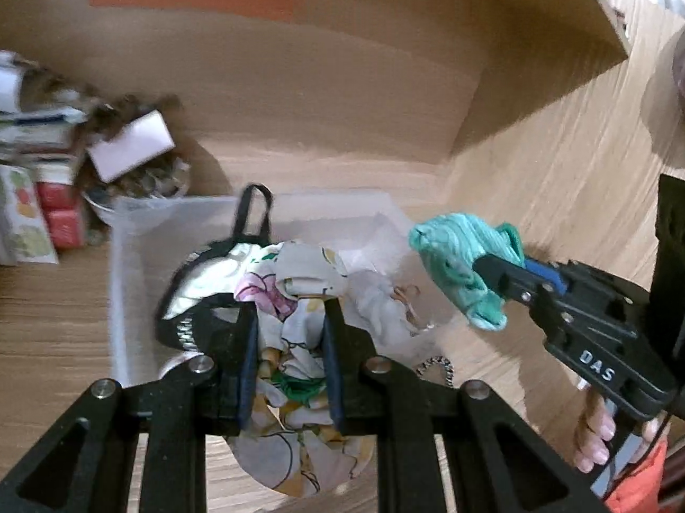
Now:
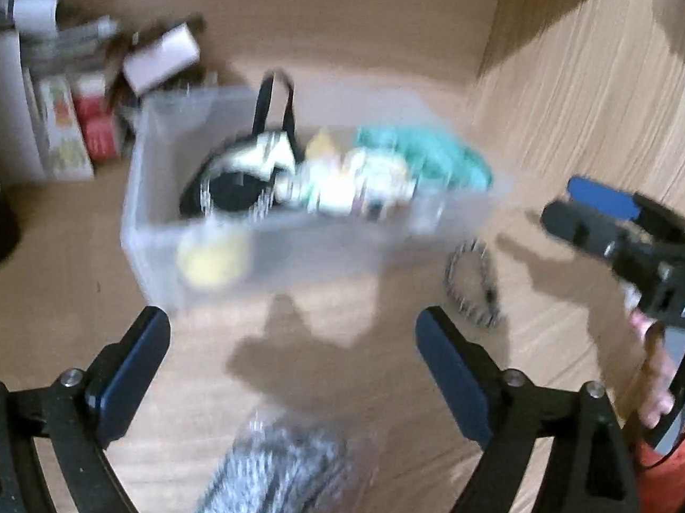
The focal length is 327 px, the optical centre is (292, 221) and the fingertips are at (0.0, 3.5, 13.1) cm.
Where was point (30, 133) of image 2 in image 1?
out of view
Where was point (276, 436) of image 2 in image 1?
out of view
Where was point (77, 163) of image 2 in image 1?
[41, 252]
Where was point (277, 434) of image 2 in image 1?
out of view
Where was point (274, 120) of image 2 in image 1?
[251, 234]
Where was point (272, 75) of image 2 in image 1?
[251, 189]
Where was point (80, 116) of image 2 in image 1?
[43, 204]
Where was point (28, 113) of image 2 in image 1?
out of view
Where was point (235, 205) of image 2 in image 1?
[213, 329]
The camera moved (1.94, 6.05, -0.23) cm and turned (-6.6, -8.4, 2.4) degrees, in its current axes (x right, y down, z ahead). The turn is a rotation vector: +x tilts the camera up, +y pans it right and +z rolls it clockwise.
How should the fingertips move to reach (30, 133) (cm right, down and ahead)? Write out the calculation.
Match in image 1: out of view, so can't triangulate
Estimated depth ≈ 20.0 cm
Right of the camera ≈ -22.0 cm
Down from the camera ≈ -7.4 cm
Offset = (right, down, depth) - fingertips = (-22.0, -7.4, 20.0) - (0.0, 3.5, 13.1) = (-22.0, -10.9, 6.9) cm
Between the fingers? no
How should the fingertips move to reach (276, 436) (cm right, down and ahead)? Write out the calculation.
Match in image 1: out of view, so can't triangulate
Estimated depth ≈ 12.1 cm
Right of the camera ≈ -0.7 cm
Down from the camera ≈ 9.5 cm
Offset = (right, down, depth) - fingertips = (-0.7, 9.5, 12.1) - (0.0, 3.5, 13.1) = (-0.7, 6.0, -1.0) cm
Between the fingers? no
